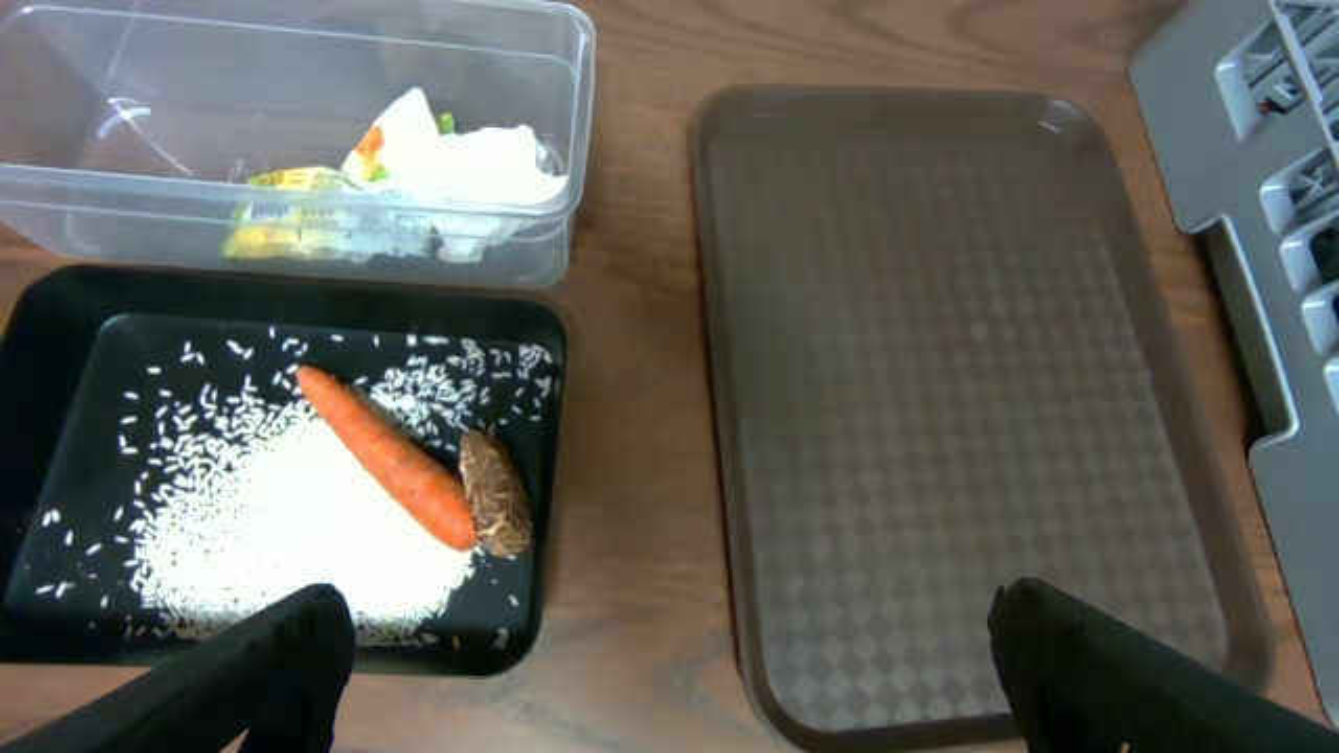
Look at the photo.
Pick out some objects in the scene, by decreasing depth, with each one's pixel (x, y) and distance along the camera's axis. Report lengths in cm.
gray plastic crate: [1239, 99], 43.8 cm
brown tray: [948, 371], 41.9 cm
clear plastic container: [132, 130], 41.5 cm
crumpled white wrapper: [488, 166], 39.3 cm
black tray: [78, 339], 36.3 cm
yellow wrapper: [260, 231], 34.1 cm
orange carrot: [421, 486], 33.9 cm
brown mushroom: [496, 496], 33.4 cm

